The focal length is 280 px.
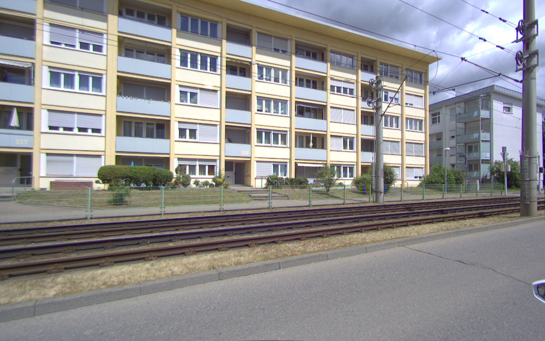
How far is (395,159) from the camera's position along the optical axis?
99.2ft

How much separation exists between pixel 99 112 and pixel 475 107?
48051 millimetres

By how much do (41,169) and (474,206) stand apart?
25.4 m

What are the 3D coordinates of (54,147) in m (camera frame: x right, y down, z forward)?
(-13.87, -1.53, 17.59)

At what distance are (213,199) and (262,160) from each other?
8966 millimetres

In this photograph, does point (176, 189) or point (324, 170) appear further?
point (324, 170)

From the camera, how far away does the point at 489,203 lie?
53.0 ft

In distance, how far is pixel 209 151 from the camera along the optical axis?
21699 mm

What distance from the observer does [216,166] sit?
22012mm

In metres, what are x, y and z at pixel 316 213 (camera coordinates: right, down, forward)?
(1.76, 1.64, 11.71)

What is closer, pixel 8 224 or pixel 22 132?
pixel 8 224

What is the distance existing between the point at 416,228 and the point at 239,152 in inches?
653

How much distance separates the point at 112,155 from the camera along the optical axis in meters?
18.7

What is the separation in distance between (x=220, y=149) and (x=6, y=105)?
13.4m

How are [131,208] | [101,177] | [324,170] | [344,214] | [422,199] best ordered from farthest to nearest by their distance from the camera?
1. [324,170]
2. [422,199]
3. [101,177]
4. [344,214]
5. [131,208]

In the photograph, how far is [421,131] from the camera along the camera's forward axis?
32110 millimetres

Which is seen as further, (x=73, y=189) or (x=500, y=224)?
(x=73, y=189)

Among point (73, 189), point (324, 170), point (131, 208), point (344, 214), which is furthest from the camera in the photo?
point (324, 170)

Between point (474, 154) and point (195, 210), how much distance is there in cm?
4247

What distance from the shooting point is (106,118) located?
1860 centimetres

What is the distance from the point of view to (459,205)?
47.9 ft

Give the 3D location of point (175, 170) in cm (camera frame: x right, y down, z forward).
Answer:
(-684, -16, 1938)

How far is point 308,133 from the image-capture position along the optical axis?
87.6 feet
